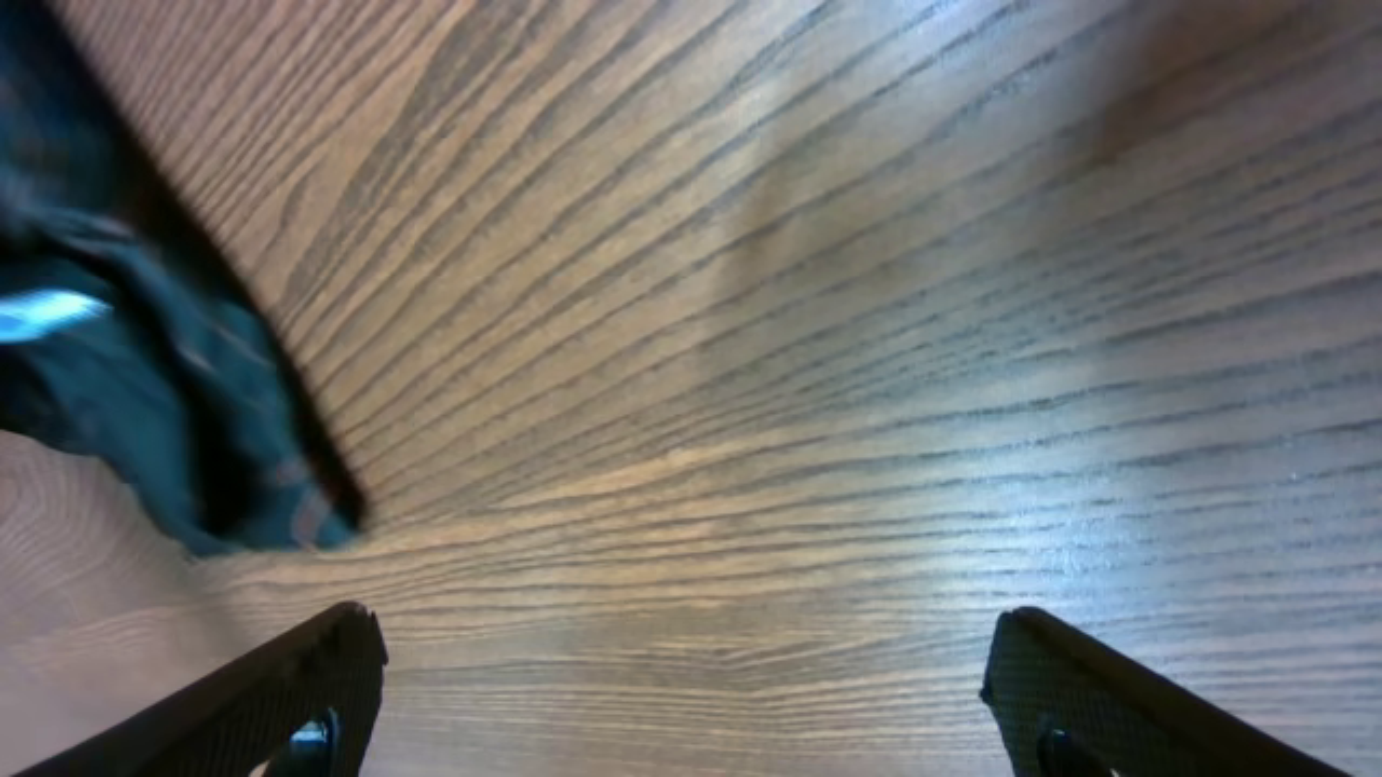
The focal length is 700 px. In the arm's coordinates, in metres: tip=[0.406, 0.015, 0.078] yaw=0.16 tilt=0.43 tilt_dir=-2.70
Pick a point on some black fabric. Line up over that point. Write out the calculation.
Black fabric: at (156, 389)
Where the gripper would land: (835, 362)
Gap right in the picture ≈ -0.276 m
Gap up in the picture ≈ -0.073 m
Picture right, in the arm's axes = (cos(yaw), sin(yaw)) = (cos(0.16), sin(0.16)) = (0.987, 0.159)
Picture up, in the arm's axes = (-sin(yaw), cos(yaw)) = (-0.159, 0.987)
Move = gap right × picture right + gap up × picture up = -0.276 × (0.987, 0.159) + (-0.073) × (-0.159, 0.987) = (-0.261, -0.116) m
Goal = tip + move = (0.406, 0.015) + (-0.261, -0.116) = (0.145, -0.101) m
Distance to move = √((-0.261)² + (-0.116)²) = 0.286 m
Lined up before moving (within 0.02 m)? 0.286 ≥ 0.02, so no
